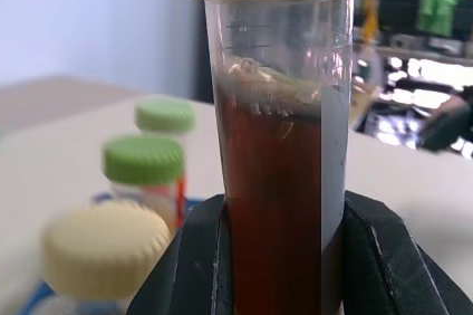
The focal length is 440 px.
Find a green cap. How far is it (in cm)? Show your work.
Pixel: (137, 160)
Opposite edges: (104, 160), (183, 160)
Apparent size = 183 − 104 = 79 px
Actual size ≈ 3.3 cm
Depth = focal length × actual size / apparent size = 440 × 3.3 / 79 = 18.4 cm
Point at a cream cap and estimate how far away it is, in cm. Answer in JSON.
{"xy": [103, 248], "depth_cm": 11.7}
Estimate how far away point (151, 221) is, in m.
0.13
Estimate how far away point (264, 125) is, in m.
0.07
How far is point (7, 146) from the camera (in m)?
0.49
